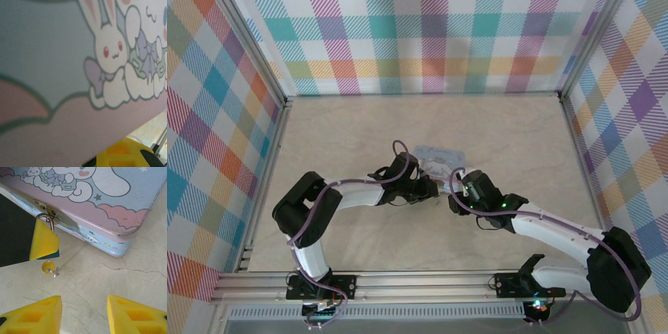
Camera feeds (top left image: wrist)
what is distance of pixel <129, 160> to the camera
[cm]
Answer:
5.6 cm
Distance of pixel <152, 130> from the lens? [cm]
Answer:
37.1 cm
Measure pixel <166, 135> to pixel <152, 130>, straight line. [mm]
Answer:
211 mm
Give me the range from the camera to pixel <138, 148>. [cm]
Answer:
6.2 cm
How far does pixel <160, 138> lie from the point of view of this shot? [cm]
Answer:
46.1 cm
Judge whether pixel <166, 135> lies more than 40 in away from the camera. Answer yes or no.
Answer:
No
